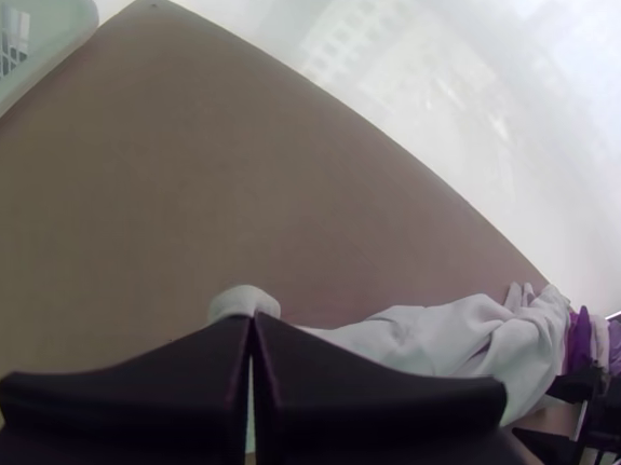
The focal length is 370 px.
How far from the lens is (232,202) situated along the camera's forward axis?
296 mm

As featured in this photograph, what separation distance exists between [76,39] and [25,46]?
13.4cm

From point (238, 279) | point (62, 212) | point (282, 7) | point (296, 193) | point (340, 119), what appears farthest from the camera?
point (282, 7)

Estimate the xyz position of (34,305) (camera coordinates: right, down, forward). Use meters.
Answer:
(-0.167, 0.047, 0.179)

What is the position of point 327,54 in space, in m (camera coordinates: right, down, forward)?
(0.039, -0.313, 0.606)

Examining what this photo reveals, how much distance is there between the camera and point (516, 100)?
2.004 ft

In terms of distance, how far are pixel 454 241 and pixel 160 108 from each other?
0.383 metres

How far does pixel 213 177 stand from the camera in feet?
0.968

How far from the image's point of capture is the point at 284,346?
0.070 m

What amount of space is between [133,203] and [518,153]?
0.745 m

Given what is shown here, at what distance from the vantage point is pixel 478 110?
642mm

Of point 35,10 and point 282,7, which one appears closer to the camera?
point 35,10

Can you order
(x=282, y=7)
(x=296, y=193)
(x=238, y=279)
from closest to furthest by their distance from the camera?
(x=238, y=279) < (x=296, y=193) < (x=282, y=7)

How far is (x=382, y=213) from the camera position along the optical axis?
15.76 inches

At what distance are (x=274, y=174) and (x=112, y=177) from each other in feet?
0.475

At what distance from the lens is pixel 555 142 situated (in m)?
0.655

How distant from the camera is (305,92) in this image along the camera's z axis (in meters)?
0.416

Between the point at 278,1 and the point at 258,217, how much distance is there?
0.432 metres

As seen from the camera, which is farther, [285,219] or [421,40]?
[421,40]

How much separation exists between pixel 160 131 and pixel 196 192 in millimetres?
63

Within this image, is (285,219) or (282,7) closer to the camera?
(285,219)

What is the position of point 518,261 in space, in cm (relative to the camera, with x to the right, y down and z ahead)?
(37.0, 5.2, 58.2)

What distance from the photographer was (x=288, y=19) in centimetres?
55.8
